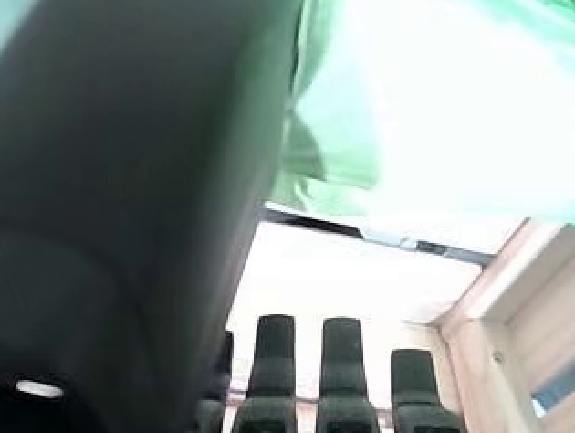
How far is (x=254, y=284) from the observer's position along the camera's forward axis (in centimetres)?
30.7

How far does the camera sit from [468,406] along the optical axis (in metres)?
0.283

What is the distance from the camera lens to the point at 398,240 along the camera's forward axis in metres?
0.287

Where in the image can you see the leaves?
[486, 64]

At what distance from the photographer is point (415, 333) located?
317 mm

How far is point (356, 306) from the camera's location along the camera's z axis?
1.036ft

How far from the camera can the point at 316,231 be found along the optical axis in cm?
28.6
